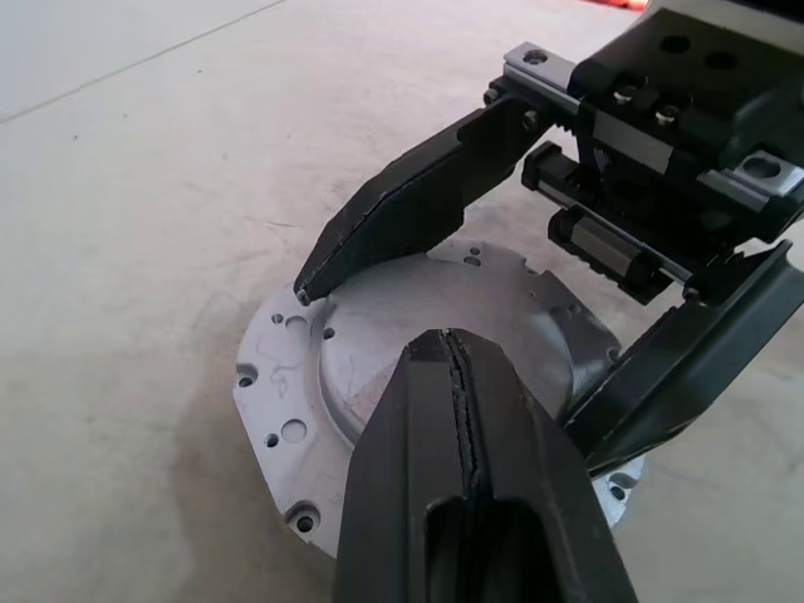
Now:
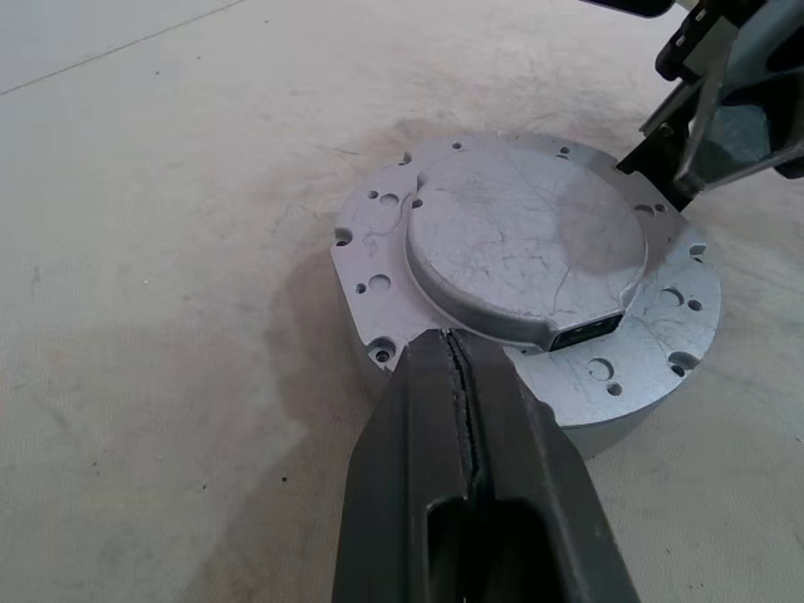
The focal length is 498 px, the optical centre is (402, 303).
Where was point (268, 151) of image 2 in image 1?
[192, 227]
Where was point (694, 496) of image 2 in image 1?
out of view
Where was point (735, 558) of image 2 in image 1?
out of view
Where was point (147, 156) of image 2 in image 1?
[57, 239]
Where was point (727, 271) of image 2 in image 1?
hidden
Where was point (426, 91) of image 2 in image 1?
[366, 147]
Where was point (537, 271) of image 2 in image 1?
hidden
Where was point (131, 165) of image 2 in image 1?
[38, 251]
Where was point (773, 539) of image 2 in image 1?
out of view
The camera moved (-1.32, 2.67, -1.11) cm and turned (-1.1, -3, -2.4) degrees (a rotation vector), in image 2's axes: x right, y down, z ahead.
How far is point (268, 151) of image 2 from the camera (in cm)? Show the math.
Match in image 1: (192, 227)
Lens distortion: small
With the camera's turn undone = (192, 227) rotated by (1.1, 3, 2.4) degrees = (225, 211)
Shift in y = 211 - 151 = 60 px
Pixels from centre = 211 - 303 = -92 px
Depth = (focal length × move down - pixels from centre × move ahead) / shift = (498 × 2.67 - (-92) × (-1.11)) / 60 = (1329.66 - 102.12) / 60 = 1227.54 / 60 = 20.5 cm
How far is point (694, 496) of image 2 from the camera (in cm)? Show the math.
Match in image 1: out of view, so can't triangulate
Estimated depth ≈ 11.8 cm
